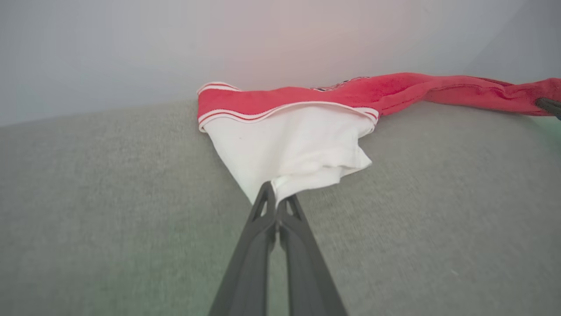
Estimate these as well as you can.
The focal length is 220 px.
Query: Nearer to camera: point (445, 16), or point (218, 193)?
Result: point (218, 193)
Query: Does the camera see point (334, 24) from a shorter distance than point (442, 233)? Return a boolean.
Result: false
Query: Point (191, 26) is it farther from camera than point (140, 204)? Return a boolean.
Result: true
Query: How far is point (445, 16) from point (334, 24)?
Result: roughly 0.21 m
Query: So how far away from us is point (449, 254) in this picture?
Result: roughly 0.15 m
